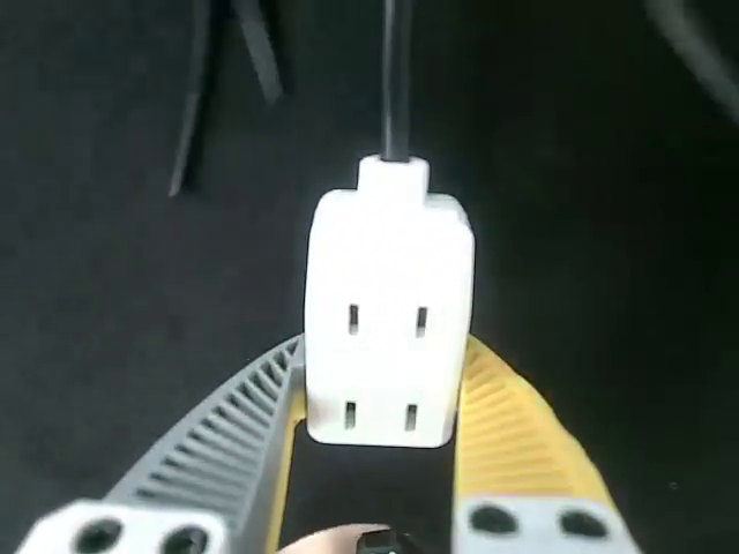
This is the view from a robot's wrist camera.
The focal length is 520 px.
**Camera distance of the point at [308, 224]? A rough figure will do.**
about 14 centimeters

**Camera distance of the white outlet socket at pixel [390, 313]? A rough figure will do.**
about 10 centimeters

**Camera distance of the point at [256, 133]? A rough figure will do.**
about 13 centimeters

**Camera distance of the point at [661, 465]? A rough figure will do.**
about 18 centimeters

